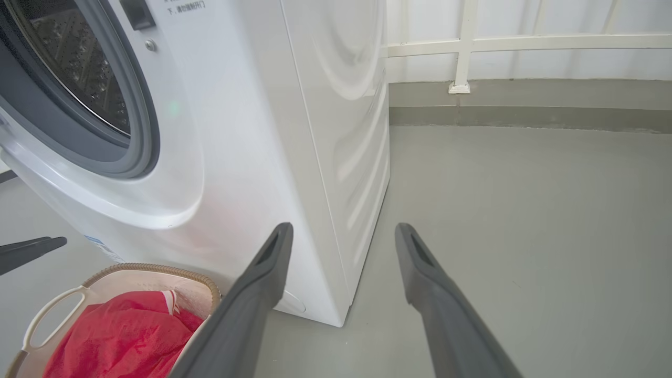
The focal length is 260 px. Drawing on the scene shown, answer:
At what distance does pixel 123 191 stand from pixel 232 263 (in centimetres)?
18.8

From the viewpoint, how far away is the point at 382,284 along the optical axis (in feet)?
1.49

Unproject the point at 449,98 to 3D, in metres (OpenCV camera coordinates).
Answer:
(0.353, -0.279, 0.807)

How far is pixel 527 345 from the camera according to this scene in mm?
346

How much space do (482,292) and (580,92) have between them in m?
0.74

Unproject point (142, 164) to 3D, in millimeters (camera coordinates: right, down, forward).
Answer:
(-224, -27, 291)

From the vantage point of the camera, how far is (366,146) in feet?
1.36

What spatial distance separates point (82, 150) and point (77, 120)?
0.07 m

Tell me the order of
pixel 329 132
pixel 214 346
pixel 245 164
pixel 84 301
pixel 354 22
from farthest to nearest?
pixel 84 301
pixel 354 22
pixel 329 132
pixel 245 164
pixel 214 346

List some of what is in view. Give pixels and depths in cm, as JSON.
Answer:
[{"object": "white railing post", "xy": [461, 62], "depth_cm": 77.3}, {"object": "washing machine", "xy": [252, 157], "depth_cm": 20.2}, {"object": "basket", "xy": [52, 310], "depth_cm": 36.4}]

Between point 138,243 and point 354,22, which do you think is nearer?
point 354,22

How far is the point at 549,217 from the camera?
50.7 centimetres

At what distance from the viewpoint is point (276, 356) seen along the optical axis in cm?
39.0

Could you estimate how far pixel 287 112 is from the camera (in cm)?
19.1

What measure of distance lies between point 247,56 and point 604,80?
1.14m

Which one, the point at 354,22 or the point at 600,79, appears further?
the point at 600,79

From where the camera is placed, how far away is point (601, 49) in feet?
2.44

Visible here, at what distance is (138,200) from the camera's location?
358mm
